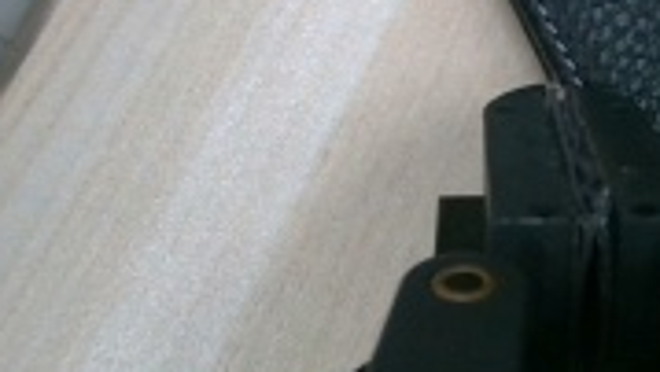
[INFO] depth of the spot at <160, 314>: 0.116 m
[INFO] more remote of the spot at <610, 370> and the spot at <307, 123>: the spot at <307, 123>
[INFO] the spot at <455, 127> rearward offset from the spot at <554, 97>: 0.026 m
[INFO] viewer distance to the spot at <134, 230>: 0.119 m
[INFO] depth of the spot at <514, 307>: 0.061 m
